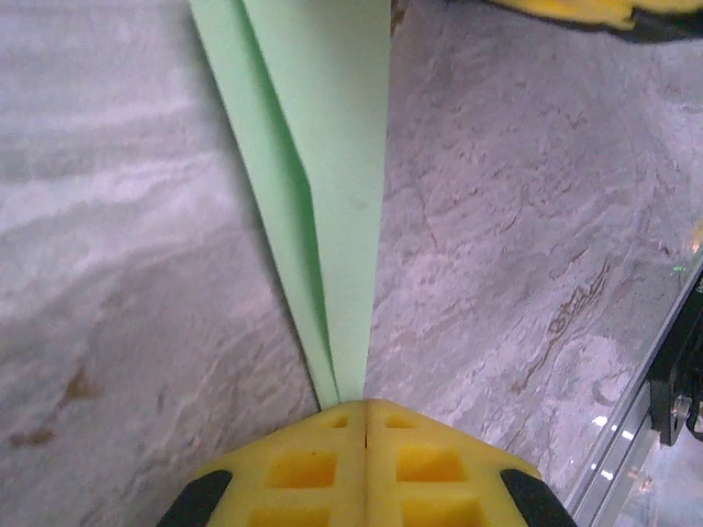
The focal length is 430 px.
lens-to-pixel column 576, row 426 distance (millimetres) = 182
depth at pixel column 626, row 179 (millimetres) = 176
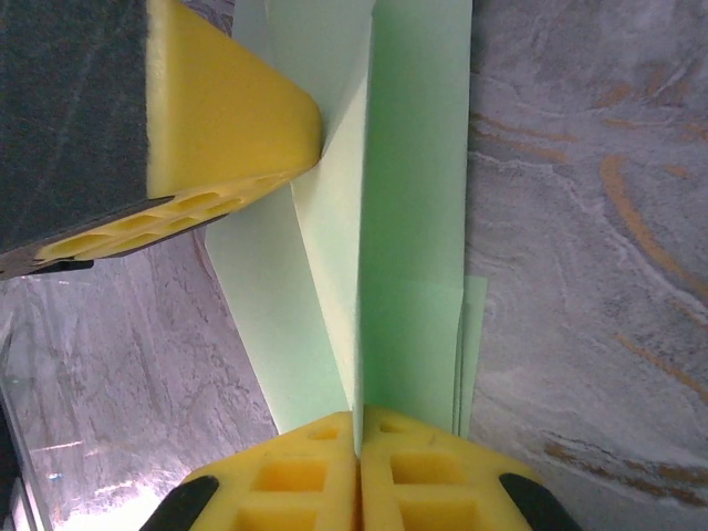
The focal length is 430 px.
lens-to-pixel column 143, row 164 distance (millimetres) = 72
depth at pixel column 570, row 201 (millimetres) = 76
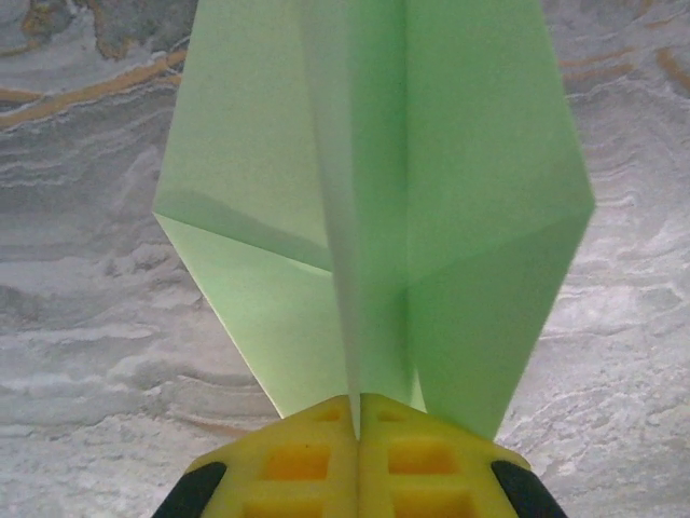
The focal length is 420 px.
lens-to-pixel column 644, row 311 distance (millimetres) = 109
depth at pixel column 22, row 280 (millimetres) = 85
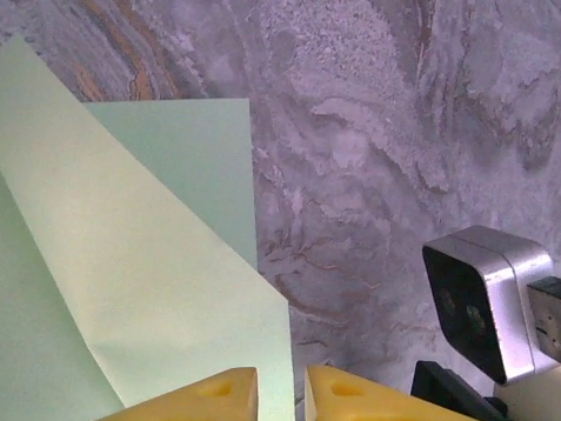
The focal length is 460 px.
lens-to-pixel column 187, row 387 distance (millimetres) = 79
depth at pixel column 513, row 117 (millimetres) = 323
